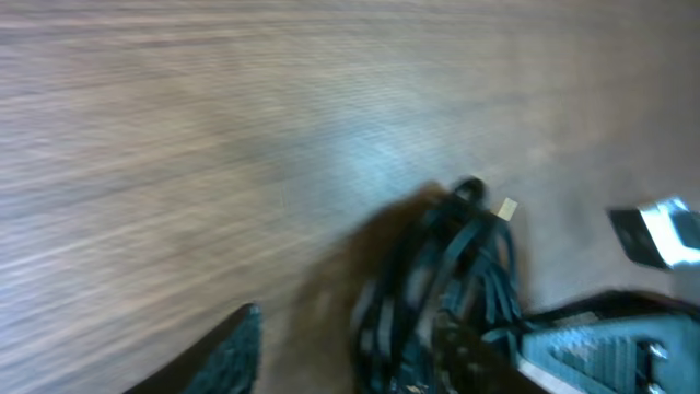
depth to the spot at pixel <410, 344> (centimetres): 17.2
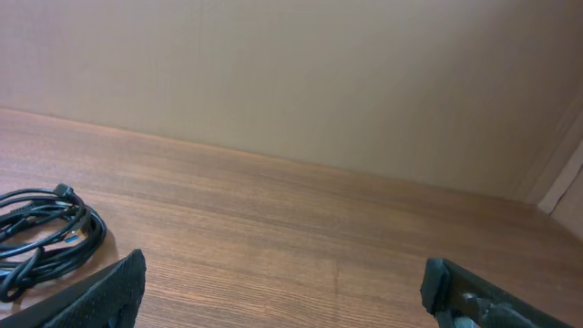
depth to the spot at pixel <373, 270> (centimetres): 37.2
